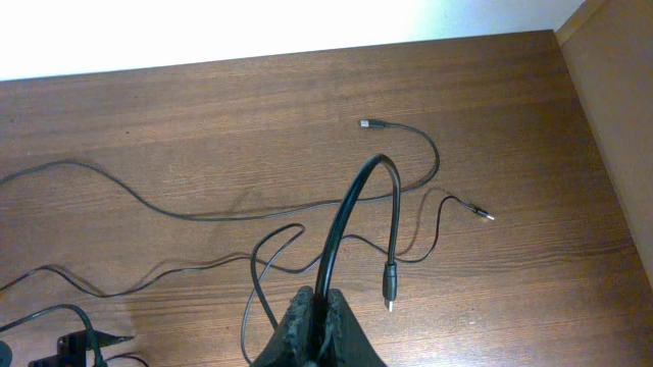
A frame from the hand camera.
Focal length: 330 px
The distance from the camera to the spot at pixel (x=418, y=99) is 0.58 metres.
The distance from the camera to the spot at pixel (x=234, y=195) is 0.52 metres.
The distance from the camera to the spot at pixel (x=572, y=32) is 0.59 metres.
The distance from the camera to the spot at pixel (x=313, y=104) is 0.57 metres.
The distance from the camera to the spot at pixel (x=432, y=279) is 0.49 metres.
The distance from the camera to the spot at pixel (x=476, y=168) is 0.54 metres.
